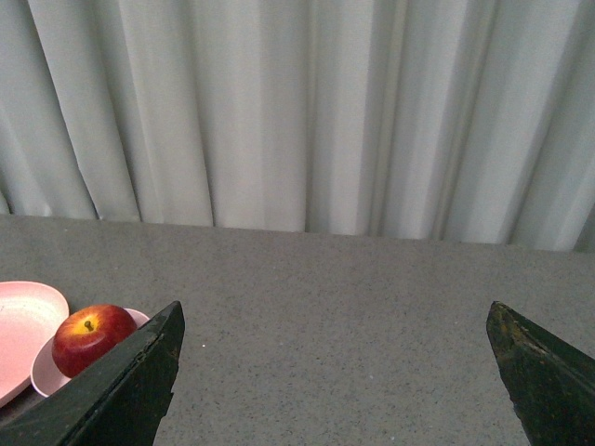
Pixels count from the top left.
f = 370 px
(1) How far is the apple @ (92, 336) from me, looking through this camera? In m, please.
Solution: The range from the camera to the apple @ (92, 336) is 0.346 m.
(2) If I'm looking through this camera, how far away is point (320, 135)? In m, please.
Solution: The scene depth at point (320, 135) is 0.616 m.
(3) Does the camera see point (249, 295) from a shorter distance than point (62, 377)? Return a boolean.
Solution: false
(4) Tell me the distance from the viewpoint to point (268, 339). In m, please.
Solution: The range from the camera to point (268, 339) is 0.467 m.
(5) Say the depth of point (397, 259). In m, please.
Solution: Point (397, 259) lies at roughly 0.616 m from the camera.
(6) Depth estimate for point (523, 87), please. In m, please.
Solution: In this image, the depth of point (523, 87) is roughly 0.549 m.
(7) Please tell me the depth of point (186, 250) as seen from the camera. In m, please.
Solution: From the viewpoint of this photo, point (186, 250) is 0.637 m away.
